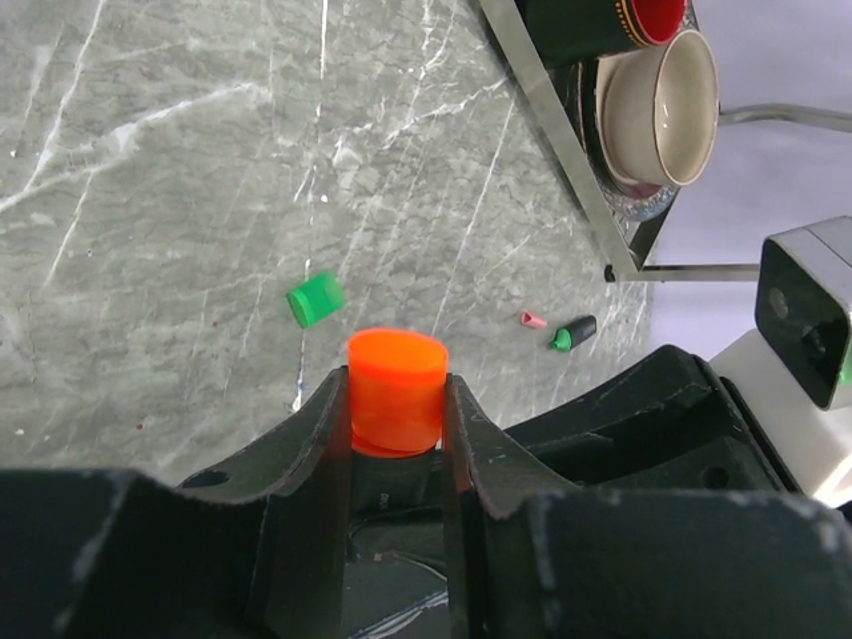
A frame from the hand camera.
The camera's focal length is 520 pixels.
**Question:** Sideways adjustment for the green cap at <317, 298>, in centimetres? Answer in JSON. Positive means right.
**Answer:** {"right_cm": -6.4}

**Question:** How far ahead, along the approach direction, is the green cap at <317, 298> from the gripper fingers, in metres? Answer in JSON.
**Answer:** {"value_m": 0.141}

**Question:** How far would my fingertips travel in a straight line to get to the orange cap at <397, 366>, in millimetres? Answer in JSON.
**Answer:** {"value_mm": 21}

